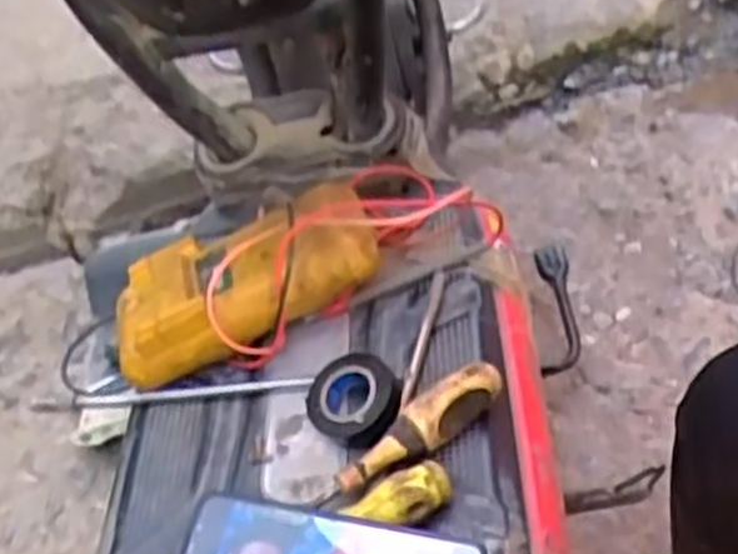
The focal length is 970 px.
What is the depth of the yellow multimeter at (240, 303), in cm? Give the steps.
Edges: (118, 349), (373, 228)
True size: about 19.2 cm
Apparent size = sqrt((373 - 118)^2 + (349 - 228)^2) = 282 px
Depth = focal length * true size / apparent size = 970 * 19.2 / 282 = 66.0 cm
